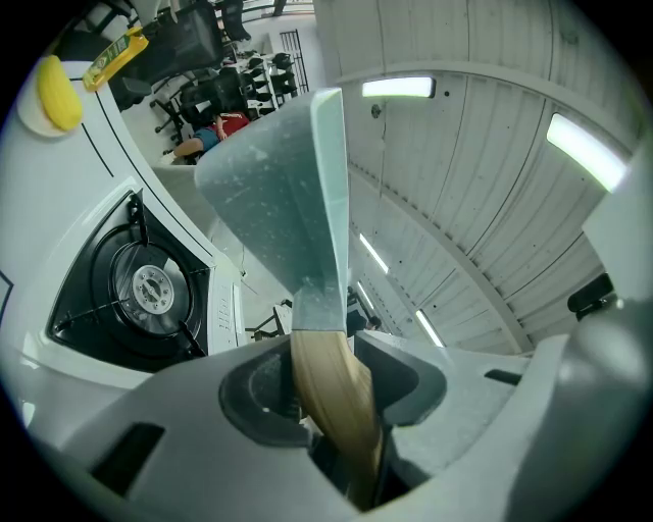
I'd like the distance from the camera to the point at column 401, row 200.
92.1 in
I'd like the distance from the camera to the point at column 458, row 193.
54.3 in
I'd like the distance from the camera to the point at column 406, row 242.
107.2 in
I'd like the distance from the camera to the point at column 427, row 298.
105.1 in
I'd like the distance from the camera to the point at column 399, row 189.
92.0 in
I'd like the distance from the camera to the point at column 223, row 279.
12.6 in
